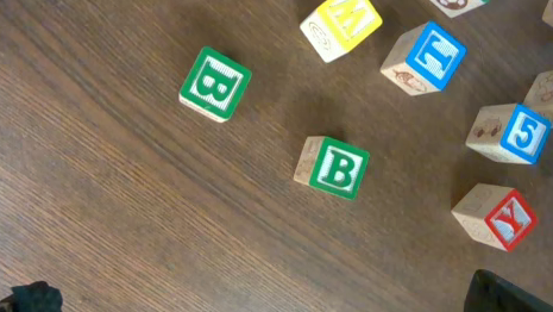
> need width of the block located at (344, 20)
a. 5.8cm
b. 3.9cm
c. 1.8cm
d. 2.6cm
b. 3.9cm
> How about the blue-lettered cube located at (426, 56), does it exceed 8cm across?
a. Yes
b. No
b. No
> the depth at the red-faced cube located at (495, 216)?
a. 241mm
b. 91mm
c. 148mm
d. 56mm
a. 241mm
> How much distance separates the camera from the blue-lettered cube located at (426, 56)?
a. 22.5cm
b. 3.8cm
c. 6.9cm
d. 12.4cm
a. 22.5cm
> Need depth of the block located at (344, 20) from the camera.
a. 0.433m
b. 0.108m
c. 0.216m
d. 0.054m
c. 0.216m
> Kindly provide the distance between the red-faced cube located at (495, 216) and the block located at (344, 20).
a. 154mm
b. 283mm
a. 154mm
